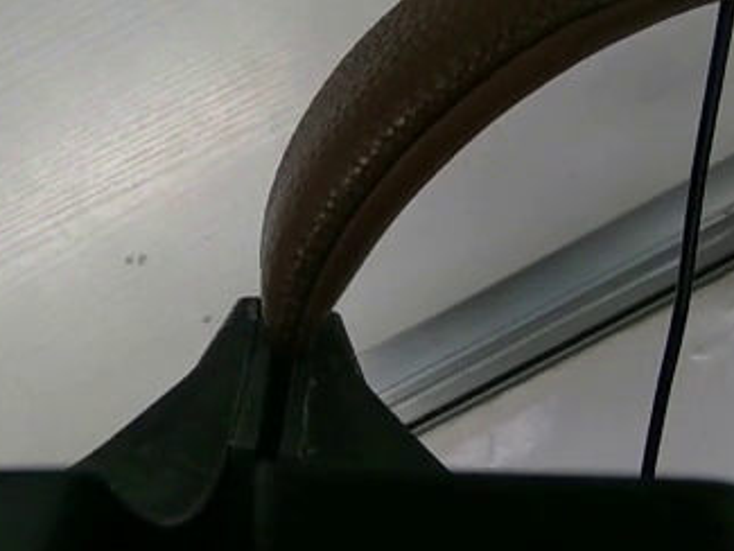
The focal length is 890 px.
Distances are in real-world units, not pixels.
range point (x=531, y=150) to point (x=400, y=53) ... 27 cm
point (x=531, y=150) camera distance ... 38 cm
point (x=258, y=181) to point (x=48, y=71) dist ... 10 cm
